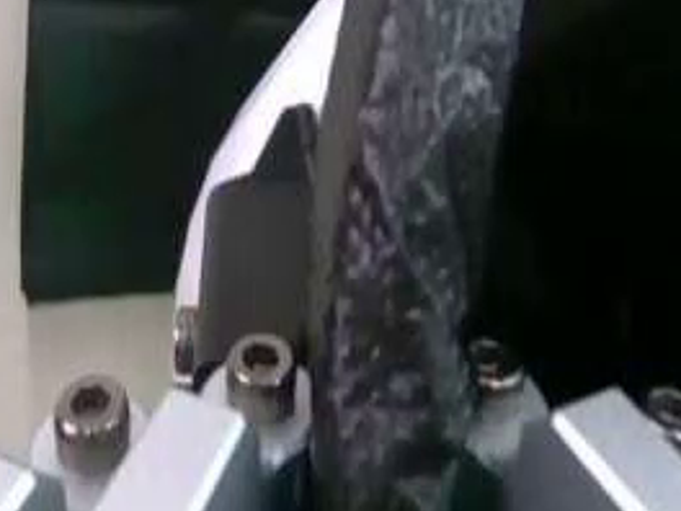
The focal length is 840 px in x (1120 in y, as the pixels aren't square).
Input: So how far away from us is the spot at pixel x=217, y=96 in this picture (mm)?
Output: 384 millimetres
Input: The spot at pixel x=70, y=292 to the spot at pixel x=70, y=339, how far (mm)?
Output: 68 millimetres
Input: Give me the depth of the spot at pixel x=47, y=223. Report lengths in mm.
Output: 381 millimetres
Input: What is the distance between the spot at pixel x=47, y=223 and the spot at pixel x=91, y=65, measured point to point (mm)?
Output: 61 millimetres
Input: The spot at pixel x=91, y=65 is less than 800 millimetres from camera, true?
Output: Yes
